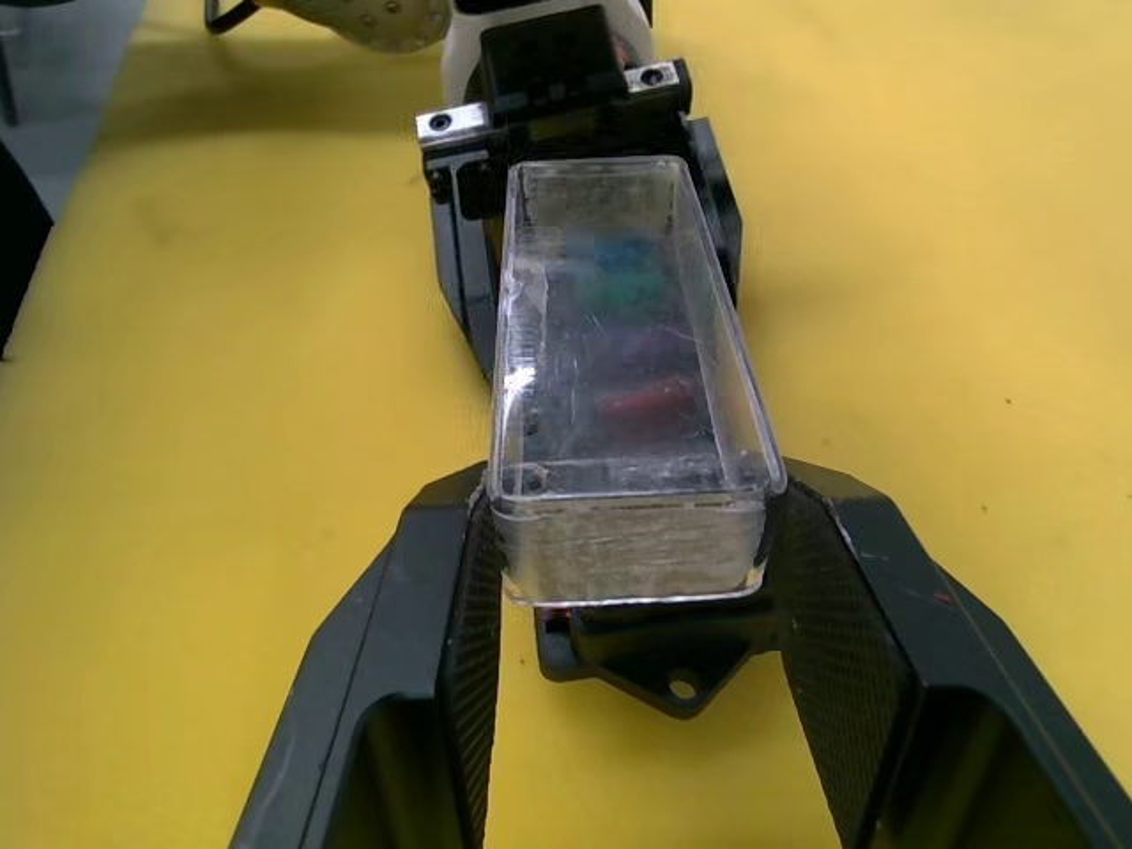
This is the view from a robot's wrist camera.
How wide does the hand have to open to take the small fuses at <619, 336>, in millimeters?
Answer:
36 millimeters.
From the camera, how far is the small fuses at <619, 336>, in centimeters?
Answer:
10.9 centimeters.
